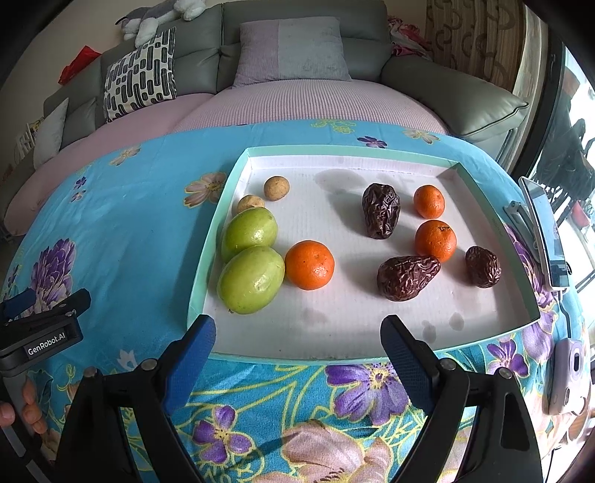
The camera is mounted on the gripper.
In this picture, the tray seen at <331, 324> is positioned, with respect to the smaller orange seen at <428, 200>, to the left.
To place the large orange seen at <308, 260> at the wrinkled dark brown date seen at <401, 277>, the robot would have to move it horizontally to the right in the image.
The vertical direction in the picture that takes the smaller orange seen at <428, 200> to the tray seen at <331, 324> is down.
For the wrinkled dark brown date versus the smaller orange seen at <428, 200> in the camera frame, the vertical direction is down.
